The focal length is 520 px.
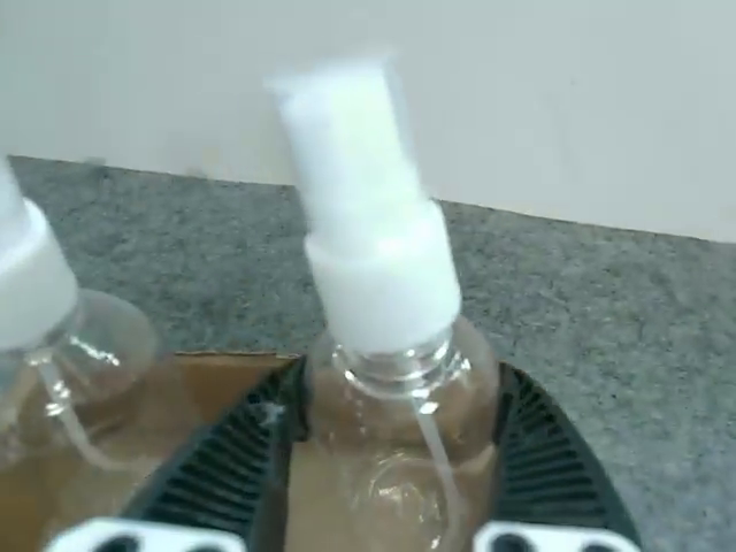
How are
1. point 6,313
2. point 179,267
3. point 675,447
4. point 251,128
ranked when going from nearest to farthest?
point 6,313, point 675,447, point 179,267, point 251,128

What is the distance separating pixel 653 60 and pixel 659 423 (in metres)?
0.150

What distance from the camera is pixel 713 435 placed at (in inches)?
7.71

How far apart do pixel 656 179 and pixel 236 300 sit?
0.697 ft

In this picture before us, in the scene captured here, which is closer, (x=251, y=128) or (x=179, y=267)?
(x=179, y=267)

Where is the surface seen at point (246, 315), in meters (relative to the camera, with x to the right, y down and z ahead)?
(-0.061, 0.018, 0.235)

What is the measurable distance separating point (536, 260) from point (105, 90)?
0.248 meters

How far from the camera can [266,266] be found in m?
0.256

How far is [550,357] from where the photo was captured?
21.9 centimetres

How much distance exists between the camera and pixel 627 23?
0.697 feet

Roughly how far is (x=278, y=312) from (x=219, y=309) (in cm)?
2.7

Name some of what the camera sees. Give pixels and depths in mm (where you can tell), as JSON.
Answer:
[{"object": "capped bottle", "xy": [391, 459]}, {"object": "pale wall", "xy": [576, 104], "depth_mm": 240}]

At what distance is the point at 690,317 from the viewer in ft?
0.773

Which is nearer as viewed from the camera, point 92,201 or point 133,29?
point 133,29

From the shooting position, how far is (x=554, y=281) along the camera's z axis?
0.250 m

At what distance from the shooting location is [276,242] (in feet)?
0.881

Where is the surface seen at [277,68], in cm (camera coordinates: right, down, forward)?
(-5.1, -10.2, 25.6)

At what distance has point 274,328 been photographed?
0.752ft
